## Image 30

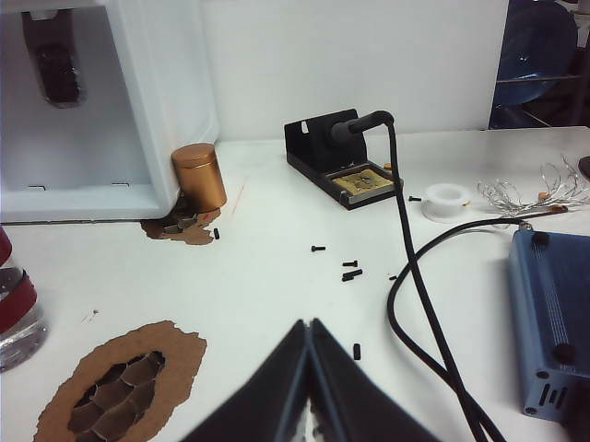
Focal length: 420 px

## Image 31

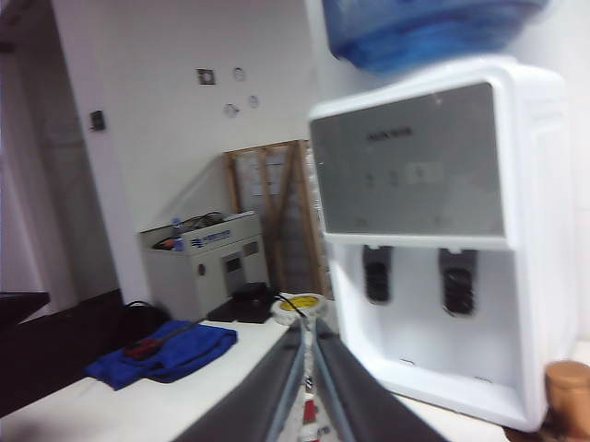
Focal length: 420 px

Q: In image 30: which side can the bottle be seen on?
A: Left.
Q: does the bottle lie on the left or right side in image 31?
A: Left.
